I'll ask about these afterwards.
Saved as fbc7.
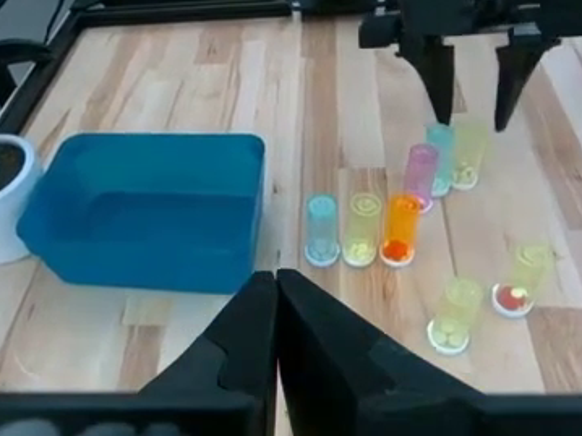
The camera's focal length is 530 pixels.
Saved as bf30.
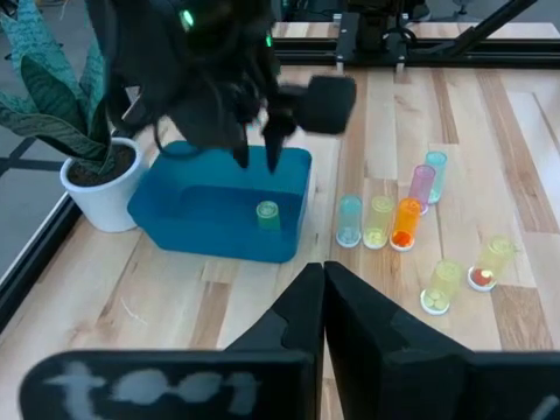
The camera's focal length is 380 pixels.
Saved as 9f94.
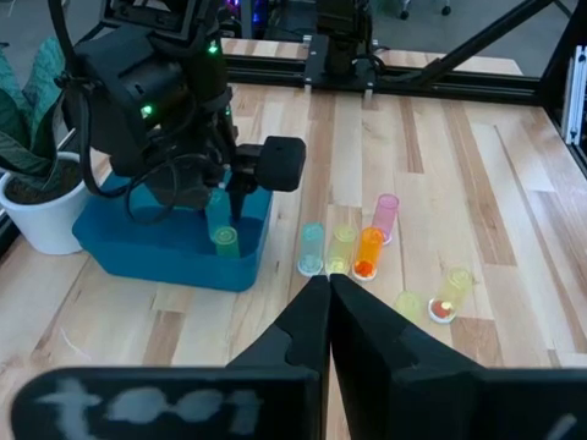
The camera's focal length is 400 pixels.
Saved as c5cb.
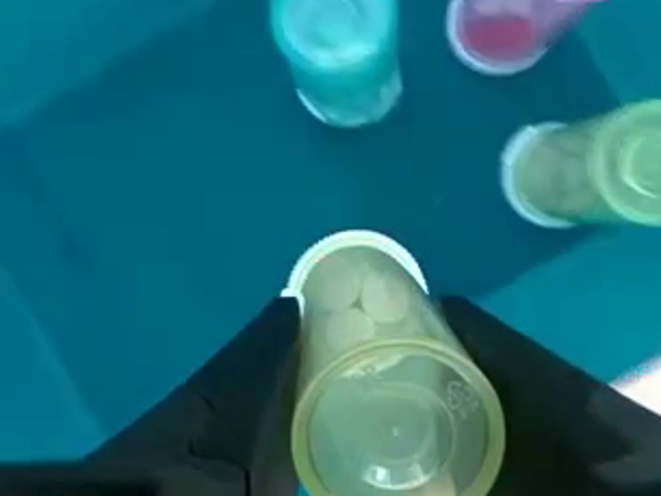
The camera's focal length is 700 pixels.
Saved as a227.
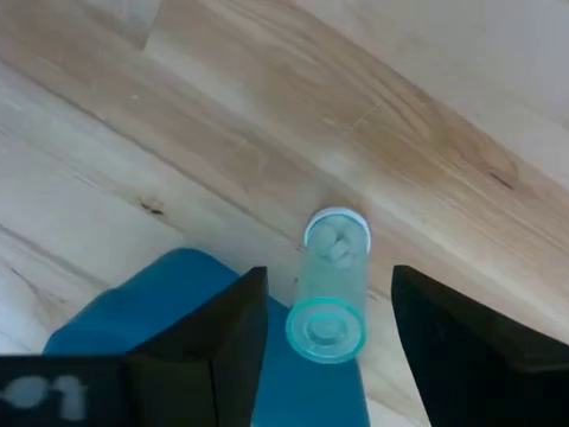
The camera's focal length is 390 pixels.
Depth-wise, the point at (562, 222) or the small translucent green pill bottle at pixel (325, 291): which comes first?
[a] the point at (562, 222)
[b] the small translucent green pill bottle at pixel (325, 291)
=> [b]
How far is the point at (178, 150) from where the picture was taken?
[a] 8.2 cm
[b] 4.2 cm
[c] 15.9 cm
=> [c]
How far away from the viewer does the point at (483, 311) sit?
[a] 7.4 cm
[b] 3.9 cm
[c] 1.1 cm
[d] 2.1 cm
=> [a]
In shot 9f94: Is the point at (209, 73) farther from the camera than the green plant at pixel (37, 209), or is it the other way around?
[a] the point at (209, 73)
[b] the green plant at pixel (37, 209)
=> [b]
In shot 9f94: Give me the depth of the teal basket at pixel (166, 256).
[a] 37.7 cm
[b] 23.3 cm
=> [a]
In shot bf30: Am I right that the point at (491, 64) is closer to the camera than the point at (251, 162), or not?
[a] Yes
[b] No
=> [b]
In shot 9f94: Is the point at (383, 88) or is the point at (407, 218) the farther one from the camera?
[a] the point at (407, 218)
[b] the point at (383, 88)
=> [b]
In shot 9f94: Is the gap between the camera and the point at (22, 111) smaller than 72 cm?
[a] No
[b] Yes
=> [b]
